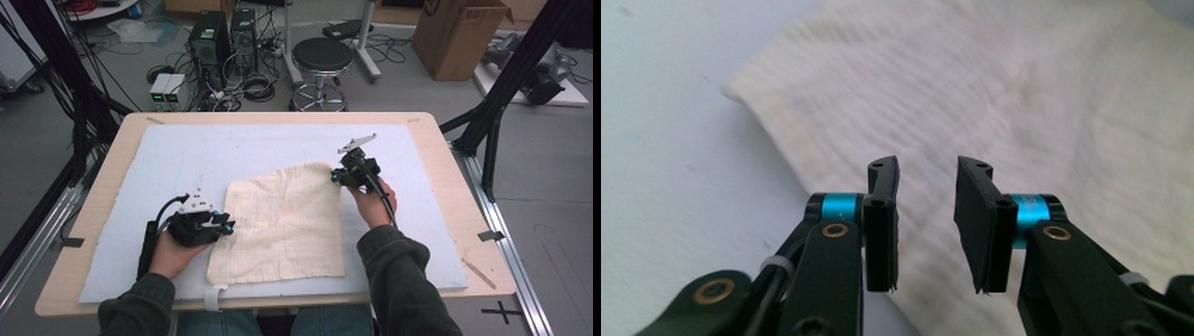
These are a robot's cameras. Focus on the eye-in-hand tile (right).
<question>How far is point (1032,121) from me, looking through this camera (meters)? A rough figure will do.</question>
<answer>0.17 m</answer>
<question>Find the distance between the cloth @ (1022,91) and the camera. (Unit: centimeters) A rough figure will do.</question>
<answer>18 cm</answer>
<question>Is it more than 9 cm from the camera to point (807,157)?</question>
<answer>Yes</answer>
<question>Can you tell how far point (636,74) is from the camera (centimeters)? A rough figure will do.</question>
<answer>18 cm</answer>
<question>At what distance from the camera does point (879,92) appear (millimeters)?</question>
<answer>177 mm</answer>
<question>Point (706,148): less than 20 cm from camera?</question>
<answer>Yes</answer>
